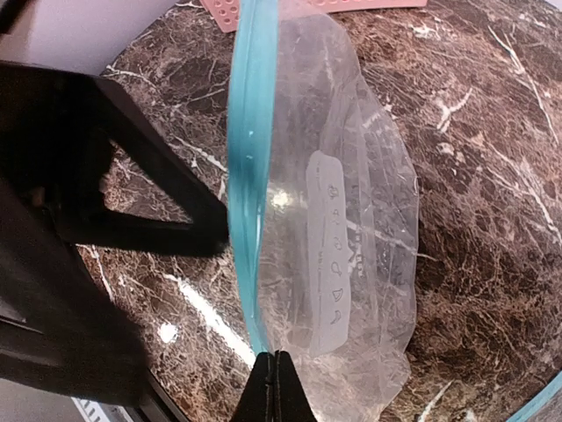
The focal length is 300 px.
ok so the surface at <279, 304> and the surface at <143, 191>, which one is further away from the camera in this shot The surface at <143, 191>
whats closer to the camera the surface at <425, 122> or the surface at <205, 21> The surface at <425, 122>
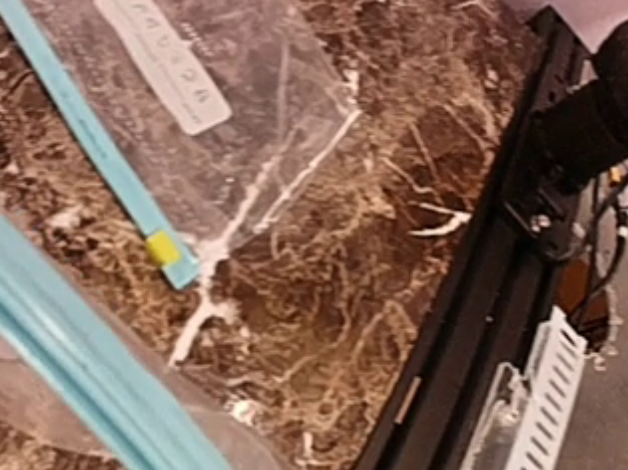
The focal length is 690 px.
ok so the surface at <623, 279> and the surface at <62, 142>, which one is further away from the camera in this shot The surface at <623, 279>
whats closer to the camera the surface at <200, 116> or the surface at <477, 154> The surface at <200, 116>
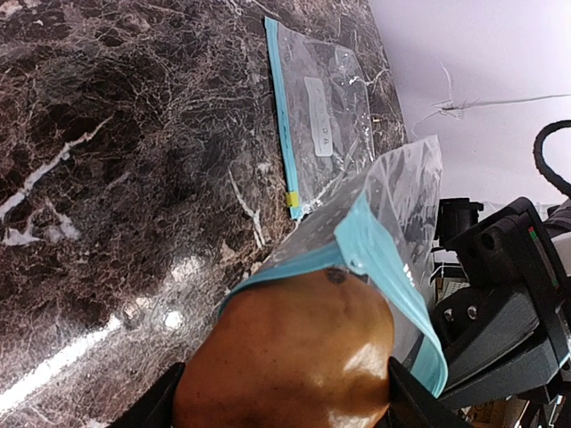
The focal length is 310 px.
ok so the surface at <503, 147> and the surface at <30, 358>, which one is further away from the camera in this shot The surface at <503, 147>
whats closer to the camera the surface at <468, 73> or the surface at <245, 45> The surface at <245, 45>
